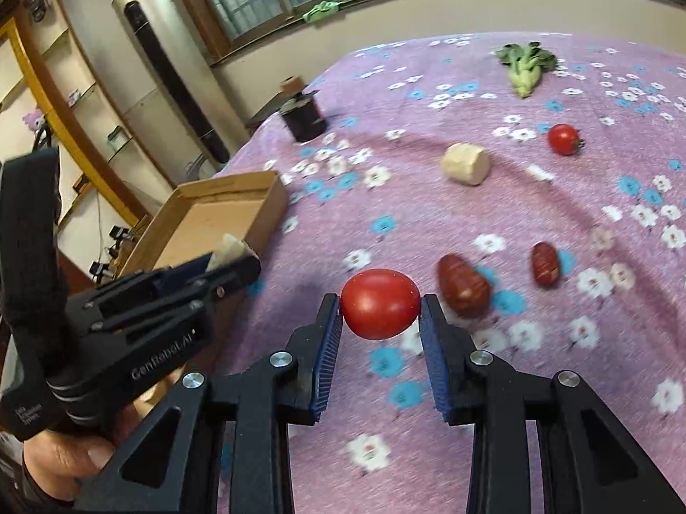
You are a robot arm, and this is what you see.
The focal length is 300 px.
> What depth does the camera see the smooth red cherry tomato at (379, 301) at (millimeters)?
108 millimeters
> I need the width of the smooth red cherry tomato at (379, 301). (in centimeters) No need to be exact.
3 centimeters
